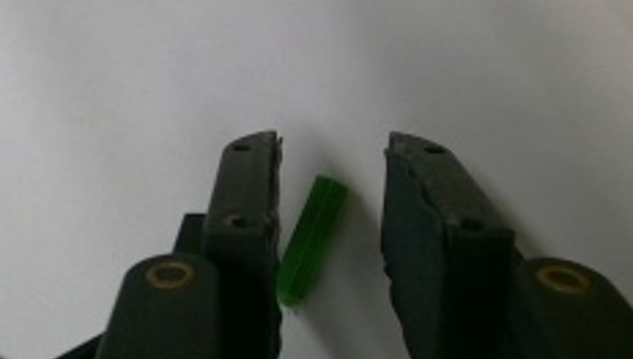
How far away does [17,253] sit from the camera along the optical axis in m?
0.119

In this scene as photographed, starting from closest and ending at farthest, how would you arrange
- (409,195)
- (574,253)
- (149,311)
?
(149,311) < (409,195) < (574,253)

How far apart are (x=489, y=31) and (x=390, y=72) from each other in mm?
23

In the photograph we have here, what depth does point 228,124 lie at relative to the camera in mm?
124

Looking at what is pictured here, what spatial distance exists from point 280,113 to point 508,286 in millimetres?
65

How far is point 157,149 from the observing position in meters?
0.123

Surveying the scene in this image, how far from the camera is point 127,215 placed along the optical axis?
0.395ft

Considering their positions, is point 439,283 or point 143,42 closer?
point 439,283

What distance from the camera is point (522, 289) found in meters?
0.069

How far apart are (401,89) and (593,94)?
39 millimetres

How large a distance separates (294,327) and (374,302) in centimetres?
1.6

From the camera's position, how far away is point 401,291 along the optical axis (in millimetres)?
89

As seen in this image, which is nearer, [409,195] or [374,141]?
[409,195]

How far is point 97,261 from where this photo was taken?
0.118 m

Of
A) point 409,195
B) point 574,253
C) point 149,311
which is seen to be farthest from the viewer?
point 574,253

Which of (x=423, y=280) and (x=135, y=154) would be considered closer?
(x=423, y=280)

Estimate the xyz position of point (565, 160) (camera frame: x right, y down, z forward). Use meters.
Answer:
(0.049, -0.004, 0.122)

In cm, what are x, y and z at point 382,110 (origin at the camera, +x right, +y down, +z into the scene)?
(1.3, -1.4, 12.4)

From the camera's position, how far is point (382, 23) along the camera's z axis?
128mm

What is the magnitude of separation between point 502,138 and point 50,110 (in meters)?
0.096

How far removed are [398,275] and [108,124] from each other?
7.1 centimetres

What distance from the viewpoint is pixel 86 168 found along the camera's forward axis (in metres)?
0.123

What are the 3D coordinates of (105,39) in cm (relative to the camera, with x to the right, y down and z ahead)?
(-4.7, -3.1, 12.9)
